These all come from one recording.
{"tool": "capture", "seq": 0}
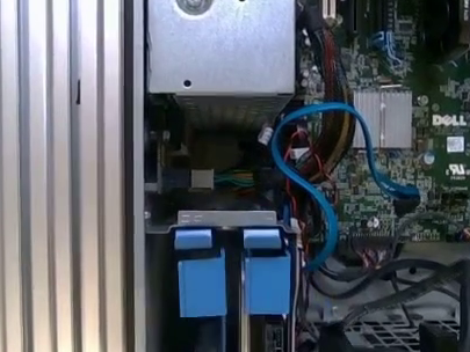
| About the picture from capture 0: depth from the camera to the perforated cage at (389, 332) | 12.5 inches. |
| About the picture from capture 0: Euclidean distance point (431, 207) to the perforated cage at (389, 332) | 3.9 inches. |
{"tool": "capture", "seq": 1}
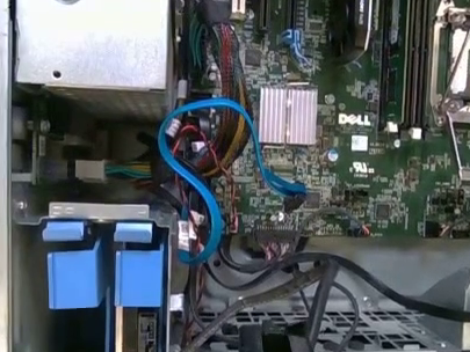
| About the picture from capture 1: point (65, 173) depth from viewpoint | 8.6 inches. |
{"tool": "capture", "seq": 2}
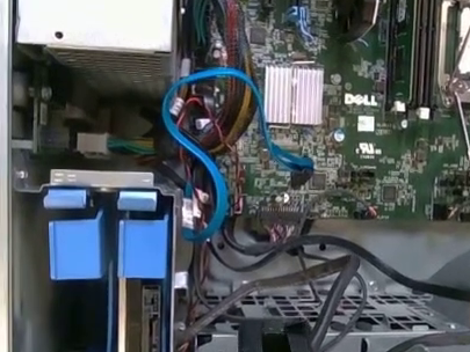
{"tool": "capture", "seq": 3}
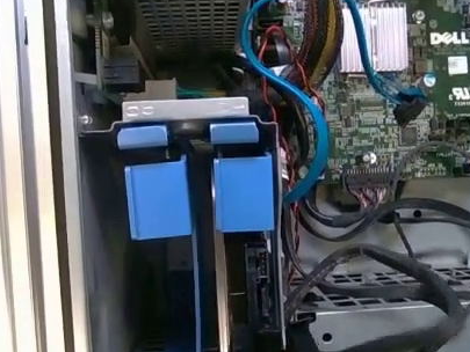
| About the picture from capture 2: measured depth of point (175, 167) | 11.4 inches. |
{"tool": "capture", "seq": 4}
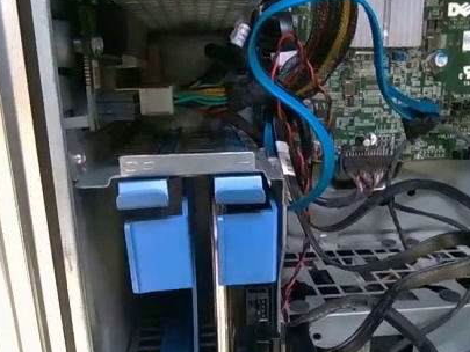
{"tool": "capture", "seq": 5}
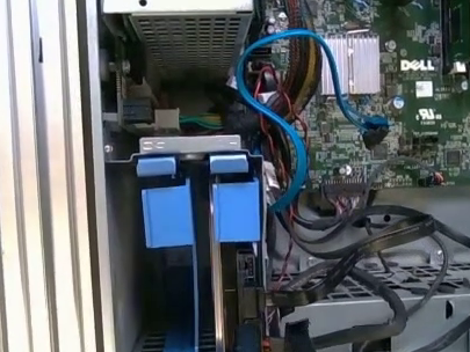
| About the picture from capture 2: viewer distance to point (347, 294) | 14.2 inches. |
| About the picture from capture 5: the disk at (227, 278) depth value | 8.2 inches. |
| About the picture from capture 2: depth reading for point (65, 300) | 11.2 inches. |
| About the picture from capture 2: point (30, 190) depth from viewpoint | 7.7 inches. |
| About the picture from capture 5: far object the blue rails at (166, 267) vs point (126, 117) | The blue rails at (166, 267). |
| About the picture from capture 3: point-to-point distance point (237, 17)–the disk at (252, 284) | 5.1 inches. |
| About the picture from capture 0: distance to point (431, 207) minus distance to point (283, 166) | 4.0 inches. |
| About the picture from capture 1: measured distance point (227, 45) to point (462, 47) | 7.0 inches. |
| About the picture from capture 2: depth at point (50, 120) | 8.6 inches. |
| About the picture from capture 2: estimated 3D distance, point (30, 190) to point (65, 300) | 4.6 inches. |
